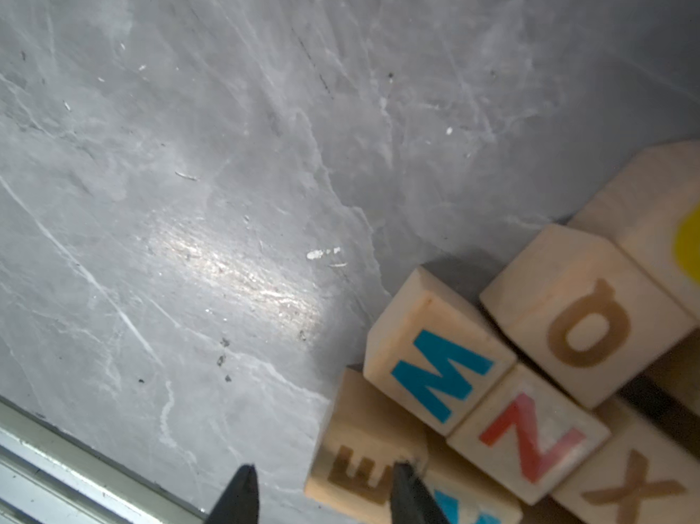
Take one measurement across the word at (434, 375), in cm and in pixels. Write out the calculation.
Actual size ≈ 1.8 cm
Opposite edges: (415, 398), (459, 346)
Size in the image = √((459 - 415)² + (398 - 346)²) = 68 px
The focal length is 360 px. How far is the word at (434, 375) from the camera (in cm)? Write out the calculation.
Distance = focal length × actual size / size in the image = 360 × 1.8 / 68 = 9.5 cm
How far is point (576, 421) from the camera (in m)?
0.090
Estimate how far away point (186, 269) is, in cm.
13.1
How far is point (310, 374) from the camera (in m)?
0.132
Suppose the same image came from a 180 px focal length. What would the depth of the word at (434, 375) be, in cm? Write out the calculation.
Distance = focal length × actual size / size in the image = 180 × 1.8 / 68 = 4.8 cm
